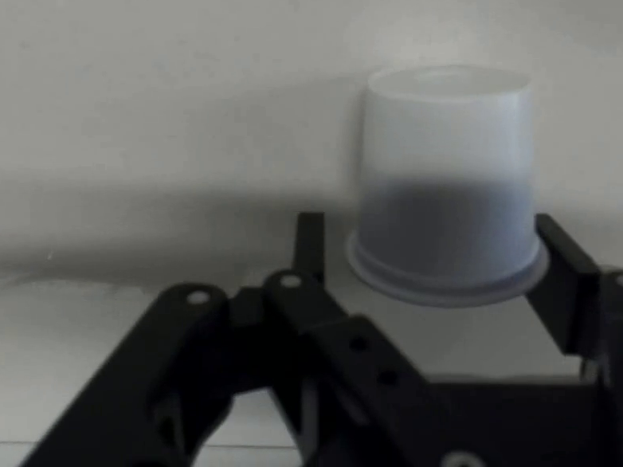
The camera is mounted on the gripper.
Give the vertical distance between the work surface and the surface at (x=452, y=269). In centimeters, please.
3.5
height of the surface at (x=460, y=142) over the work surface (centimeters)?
2.3
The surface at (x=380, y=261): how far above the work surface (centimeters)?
2.5
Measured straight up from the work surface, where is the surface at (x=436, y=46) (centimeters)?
0.0
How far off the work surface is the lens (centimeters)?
14.0
